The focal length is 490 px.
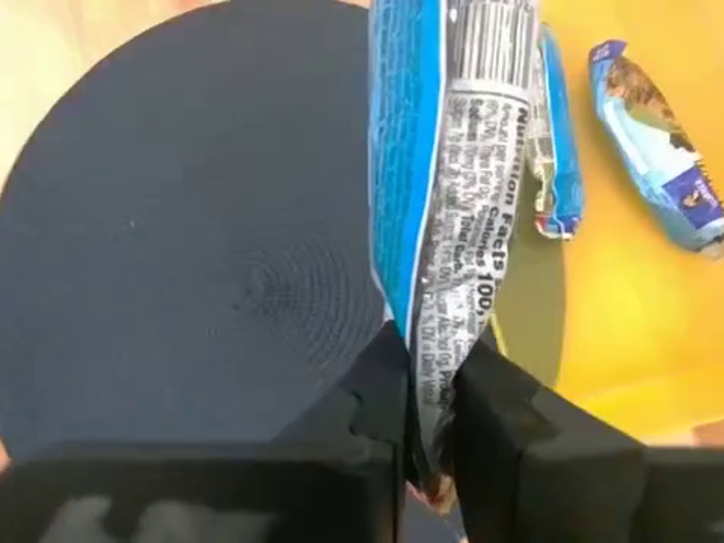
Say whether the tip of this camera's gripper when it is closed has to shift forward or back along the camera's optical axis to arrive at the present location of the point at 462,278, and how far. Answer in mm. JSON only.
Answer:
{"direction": "back", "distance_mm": 27}

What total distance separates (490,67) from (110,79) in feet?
1.124

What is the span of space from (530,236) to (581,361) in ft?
0.252

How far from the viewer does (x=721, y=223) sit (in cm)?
23.3

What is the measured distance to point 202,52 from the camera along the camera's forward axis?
1.080 ft

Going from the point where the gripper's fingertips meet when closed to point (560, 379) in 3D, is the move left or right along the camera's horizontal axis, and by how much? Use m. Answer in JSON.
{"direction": "right", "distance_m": 0.098}

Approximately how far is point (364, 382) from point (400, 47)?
54mm

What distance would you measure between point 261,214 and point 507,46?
0.819 feet

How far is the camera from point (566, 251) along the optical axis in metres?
0.277

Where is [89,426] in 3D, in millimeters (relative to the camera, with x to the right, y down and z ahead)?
(-174, 99, 313)

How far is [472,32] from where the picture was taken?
0.245 ft

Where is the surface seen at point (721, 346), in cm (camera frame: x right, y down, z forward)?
(19.7, 4.1, 25.6)

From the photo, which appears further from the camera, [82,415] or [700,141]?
[82,415]

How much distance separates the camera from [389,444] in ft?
0.194

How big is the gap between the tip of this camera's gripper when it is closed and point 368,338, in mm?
183

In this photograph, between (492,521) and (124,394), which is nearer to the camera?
(492,521)

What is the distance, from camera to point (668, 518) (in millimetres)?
36

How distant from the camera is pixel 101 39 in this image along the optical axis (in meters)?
0.347

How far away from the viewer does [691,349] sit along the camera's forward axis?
260mm

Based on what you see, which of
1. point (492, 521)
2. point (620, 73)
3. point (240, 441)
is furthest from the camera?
point (240, 441)

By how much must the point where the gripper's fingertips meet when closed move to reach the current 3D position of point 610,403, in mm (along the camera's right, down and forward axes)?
(121, 54, 150)

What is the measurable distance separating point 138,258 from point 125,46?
15.1 centimetres

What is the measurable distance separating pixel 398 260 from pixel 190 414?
0.263 meters

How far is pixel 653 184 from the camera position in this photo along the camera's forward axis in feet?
0.820

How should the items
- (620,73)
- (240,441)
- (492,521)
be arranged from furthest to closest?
(240,441) → (620,73) → (492,521)

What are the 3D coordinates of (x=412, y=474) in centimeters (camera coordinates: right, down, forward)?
(0.9, 3.6, 8.6)
